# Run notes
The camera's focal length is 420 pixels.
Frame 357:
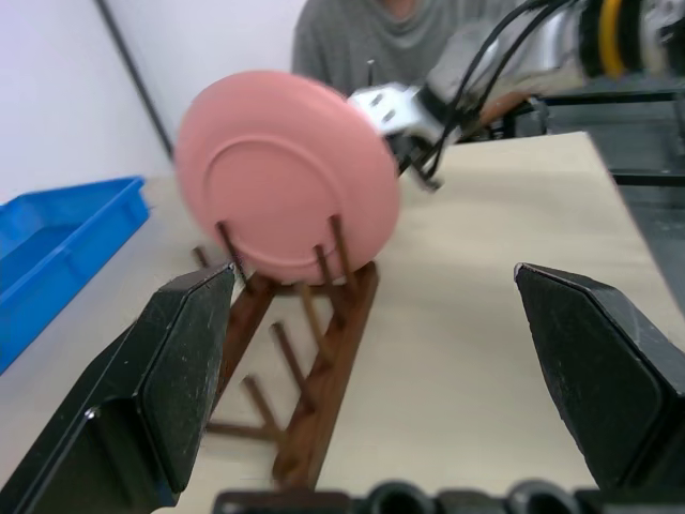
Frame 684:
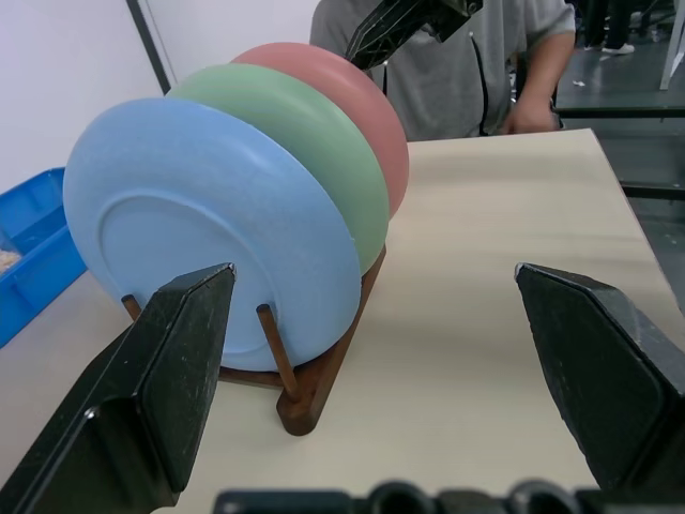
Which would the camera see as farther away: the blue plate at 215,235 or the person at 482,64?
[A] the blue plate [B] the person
B
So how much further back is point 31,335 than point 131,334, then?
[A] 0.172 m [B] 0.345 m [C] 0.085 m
B
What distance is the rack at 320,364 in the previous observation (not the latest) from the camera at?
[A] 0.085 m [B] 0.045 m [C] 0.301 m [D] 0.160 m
C
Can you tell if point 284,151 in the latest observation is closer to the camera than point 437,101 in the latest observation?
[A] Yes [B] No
A
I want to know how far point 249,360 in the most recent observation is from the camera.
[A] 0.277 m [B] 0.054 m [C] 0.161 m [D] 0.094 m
A
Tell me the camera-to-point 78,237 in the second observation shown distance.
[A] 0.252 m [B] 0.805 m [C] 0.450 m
A
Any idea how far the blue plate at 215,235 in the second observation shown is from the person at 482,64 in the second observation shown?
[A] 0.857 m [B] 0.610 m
A
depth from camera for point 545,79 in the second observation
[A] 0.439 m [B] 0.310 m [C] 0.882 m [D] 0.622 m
C
